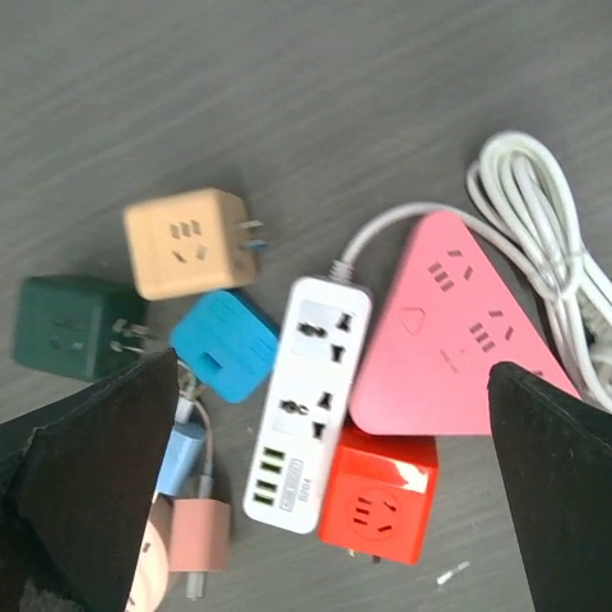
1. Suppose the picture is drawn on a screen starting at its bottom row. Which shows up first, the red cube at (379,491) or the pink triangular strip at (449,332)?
The red cube
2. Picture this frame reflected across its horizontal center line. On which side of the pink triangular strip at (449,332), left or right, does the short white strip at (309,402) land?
Left
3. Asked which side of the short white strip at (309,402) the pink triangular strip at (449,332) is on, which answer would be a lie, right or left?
Left
